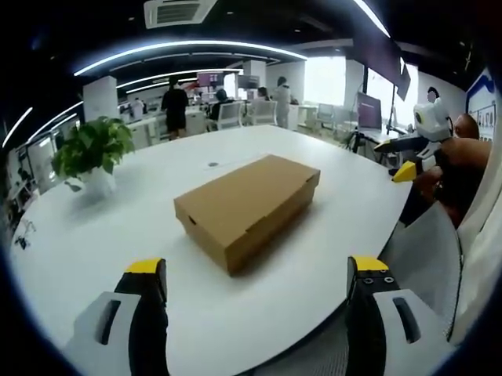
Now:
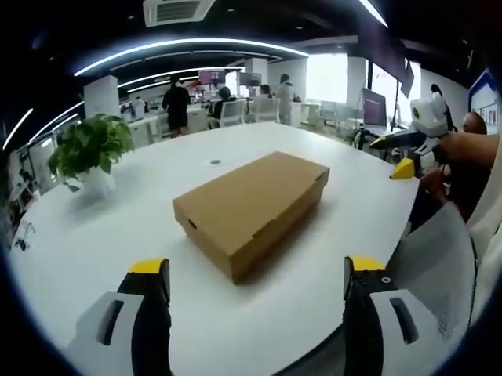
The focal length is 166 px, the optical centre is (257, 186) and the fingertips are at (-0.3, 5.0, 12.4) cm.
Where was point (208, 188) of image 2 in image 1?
[206, 189]
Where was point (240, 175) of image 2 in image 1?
[236, 176]
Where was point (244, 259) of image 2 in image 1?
[237, 253]
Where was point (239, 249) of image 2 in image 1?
[234, 241]
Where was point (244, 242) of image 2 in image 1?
[238, 235]
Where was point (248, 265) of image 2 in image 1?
[240, 260]
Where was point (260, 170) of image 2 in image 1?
[255, 172]
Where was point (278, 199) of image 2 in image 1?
[270, 199]
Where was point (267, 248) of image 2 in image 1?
[257, 245]
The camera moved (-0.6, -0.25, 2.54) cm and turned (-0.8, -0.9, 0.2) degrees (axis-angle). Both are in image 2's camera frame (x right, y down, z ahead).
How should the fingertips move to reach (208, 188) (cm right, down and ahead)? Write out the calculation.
Same point in image 1: (206, 189)
Lens distortion: small
With the camera's turn undone = (206, 189) rotated by (0.8, 0.9, -0.2) degrees = (209, 187)
Shift in x = 209 − 208 = 1 px, too small to triangulate
Depth by eye ≈ 28.6 cm
Right of the camera ≈ -8.7 cm
Down from the camera ≈ 0.3 cm
From the fingertips = (right, down, depth) − fingertips = (-8.7, 0.3, 28.6) − (-0.3, 5.0, 12.4) = (-8.4, -4.7, 16.2) cm
If I closed now, would that point be between the fingertips? no
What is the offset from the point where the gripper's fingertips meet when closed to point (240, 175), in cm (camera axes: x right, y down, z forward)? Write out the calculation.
Same point in image 1: (236, 176)
Lens distortion: small
With the camera's turn undone = (236, 176) rotated by (0.8, 0.9, -0.2) degrees = (239, 174)
Shift in x = 239 − 240 = -1 px, too small to triangulate
Depth by eye ≈ 32.7 cm
Right of the camera = (x − centre x) × depth / focal length = (240 − 257) × 32.7 / 166 = -3.3 cm
Down from the camera = (y − centre y) × depth / focal length = (175 − 186) × 32.7 / 166 = -2.2 cm
From the fingertips = (right, down, depth) − fingertips = (-3.3, -2.2, 32.7) − (-0.3, 5.0, 12.4) = (-3.0, -7.2, 20.3) cm
If I closed now, would that point be between the fingertips? no
